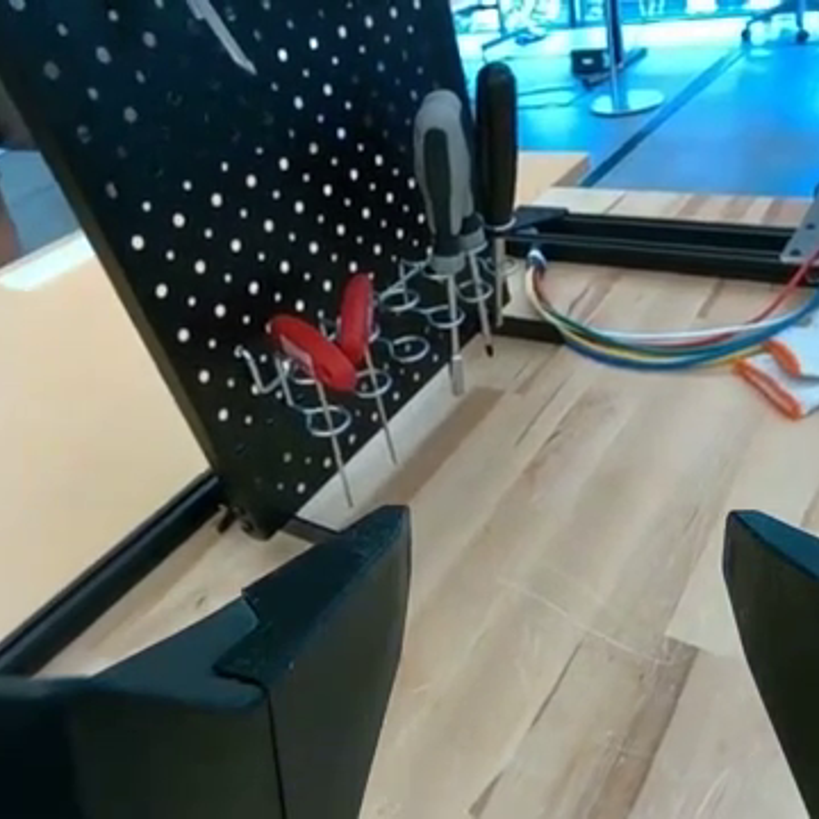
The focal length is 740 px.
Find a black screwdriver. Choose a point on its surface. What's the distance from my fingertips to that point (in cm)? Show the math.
Where the fingertips would meet: pixel (571, 544), depth ~ 11.0 cm
Black screwdriver: pixel (492, 78), depth ~ 47.0 cm
Forward = object depth - fingertip depth = 47.0 - 11.0 = 36.0 cm
Right of the fingertips ~ -1.7 cm
Down from the fingertips ~ -23.5 cm
Distance = sqrt(forward**2 + right**2 + down**2) = sqrt(36.0**2 + (-1.7)**2 + (-23.5)**2) = 43.0 cm
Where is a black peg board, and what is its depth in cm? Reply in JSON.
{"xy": [235, 171], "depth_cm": 38.3}
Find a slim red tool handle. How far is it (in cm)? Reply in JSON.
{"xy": [296, 333], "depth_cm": 41.1}
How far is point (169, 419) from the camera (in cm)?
64.5
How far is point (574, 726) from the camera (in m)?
0.348
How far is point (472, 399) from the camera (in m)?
0.582
